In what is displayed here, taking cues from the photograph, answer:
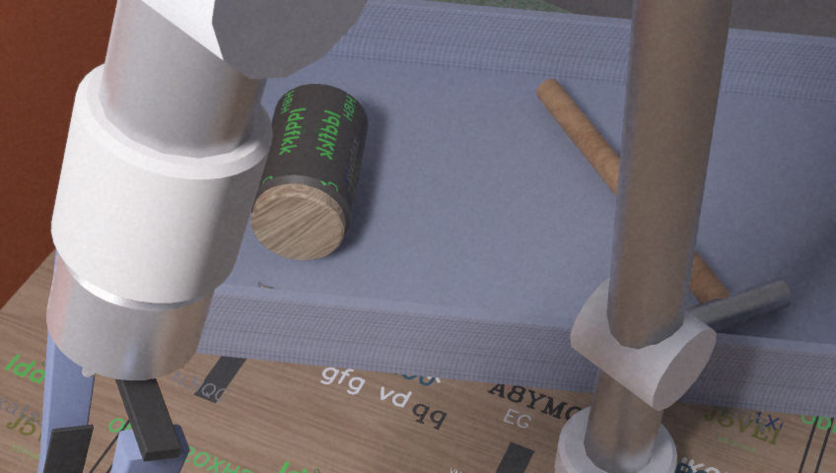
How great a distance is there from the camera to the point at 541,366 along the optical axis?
1.140m

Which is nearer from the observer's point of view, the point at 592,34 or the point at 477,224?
the point at 477,224

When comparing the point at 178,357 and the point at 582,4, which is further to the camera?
the point at 582,4

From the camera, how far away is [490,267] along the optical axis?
49.10 inches

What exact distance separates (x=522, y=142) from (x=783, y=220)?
248 millimetres

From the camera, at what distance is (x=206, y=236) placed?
47.9cm

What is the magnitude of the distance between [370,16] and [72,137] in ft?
3.112

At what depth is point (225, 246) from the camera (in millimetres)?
491

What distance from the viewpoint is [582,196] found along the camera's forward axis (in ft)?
4.312

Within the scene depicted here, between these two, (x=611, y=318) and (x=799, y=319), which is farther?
(x=799, y=319)

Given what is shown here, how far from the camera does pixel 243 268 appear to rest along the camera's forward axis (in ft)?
4.051

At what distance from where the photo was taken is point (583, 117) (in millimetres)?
1353

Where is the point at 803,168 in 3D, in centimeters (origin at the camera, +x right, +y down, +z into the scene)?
(35.9, -6.4, 135.4)

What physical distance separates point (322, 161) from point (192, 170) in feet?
2.480

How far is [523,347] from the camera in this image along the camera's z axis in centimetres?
112.7

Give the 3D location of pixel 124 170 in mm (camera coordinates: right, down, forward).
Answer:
(-92, -21, 457)

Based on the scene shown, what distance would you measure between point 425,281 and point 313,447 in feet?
0.636
